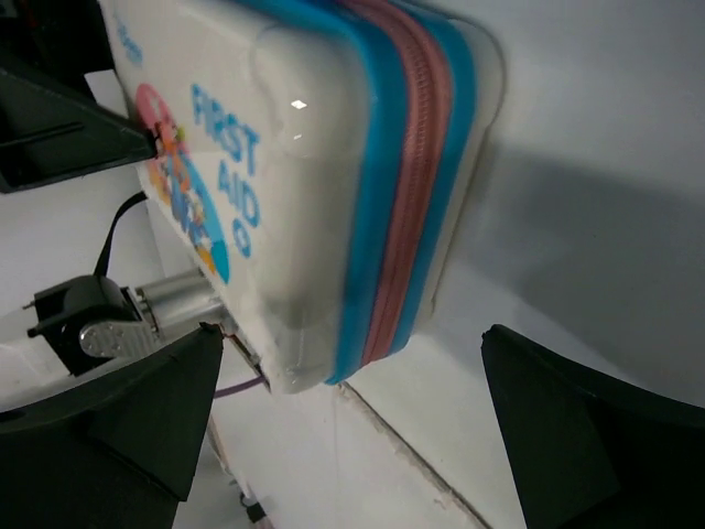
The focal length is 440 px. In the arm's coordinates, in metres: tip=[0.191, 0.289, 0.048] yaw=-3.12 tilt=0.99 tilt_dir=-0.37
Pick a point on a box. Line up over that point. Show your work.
Box: pixel (320, 165)
Where the gripper would land: (470, 280)
Offset right in the picture ≈ -0.006 m
Offset up in the picture ≈ 0.058 m
Picture right, in the arm's axes = (cos(yaw), sin(yaw)) = (cos(-3.12), sin(-3.12)) = (-1.000, -0.022)
Picture up, in the arm's axes = (-sin(yaw), cos(yaw)) = (0.022, -1.000)
Move = offset right × picture right + offset up × picture up = -0.006 × (-1.000, -0.022) + 0.058 × (0.022, -1.000) = (0.007, -0.058) m
New position = tip + move = (0.191, 0.289) + (0.007, -0.058) = (0.198, 0.231) m
Length of the move = √(0.007² + (-0.058)²) = 0.058 m
Lined up to begin with (within 0.02 m)? 0.058 ≥ 0.02, so no
